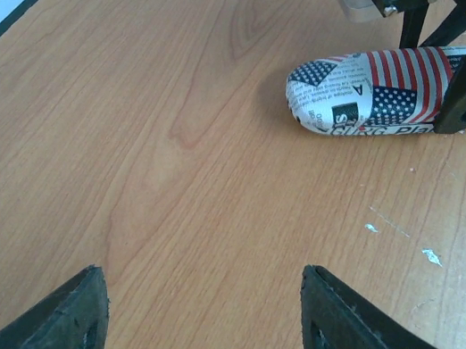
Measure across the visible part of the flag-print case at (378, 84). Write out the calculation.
True span ≈ 5.5 cm
Endpoints: (377, 51), (381, 133)
Apparent span = √((381 - 377)² + (133 - 51)²) = 82 px
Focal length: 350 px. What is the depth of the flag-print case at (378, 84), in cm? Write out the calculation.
Distance from the camera = focal length × true span / apparent span = 350 × 5.5 / 82 = 23.5 cm
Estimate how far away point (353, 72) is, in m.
0.227
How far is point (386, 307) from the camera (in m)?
0.204
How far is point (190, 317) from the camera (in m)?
0.205
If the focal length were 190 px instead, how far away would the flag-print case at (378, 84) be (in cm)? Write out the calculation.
Distance from the camera = focal length × true span / apparent span = 190 × 5.5 / 82 = 12.7 cm
